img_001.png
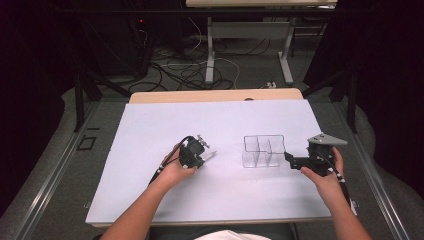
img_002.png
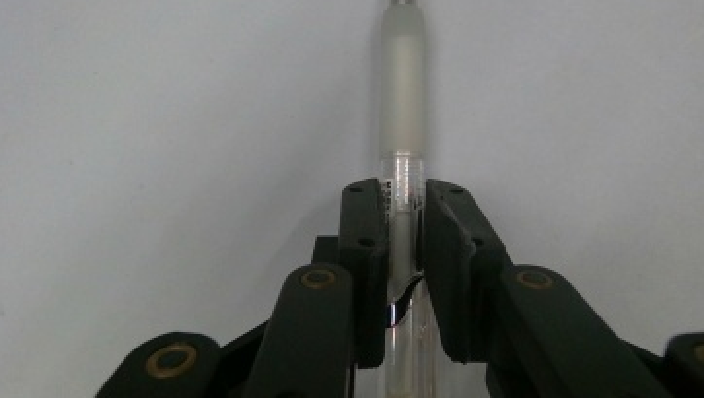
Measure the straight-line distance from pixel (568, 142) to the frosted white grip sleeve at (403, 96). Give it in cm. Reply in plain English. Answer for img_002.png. Straight line: 4.7 centimeters.
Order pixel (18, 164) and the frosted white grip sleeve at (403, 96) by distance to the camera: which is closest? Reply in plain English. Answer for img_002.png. That would be the frosted white grip sleeve at (403, 96).
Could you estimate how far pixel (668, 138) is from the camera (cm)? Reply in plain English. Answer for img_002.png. 10.5 centimeters or so.
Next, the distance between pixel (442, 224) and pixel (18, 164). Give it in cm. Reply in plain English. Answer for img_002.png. About 12.4 centimeters apart.
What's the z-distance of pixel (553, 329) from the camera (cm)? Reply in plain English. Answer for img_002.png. Around 5.8 centimeters.
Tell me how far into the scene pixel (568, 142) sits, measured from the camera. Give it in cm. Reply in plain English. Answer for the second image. Somewhere near 10.8 centimeters.
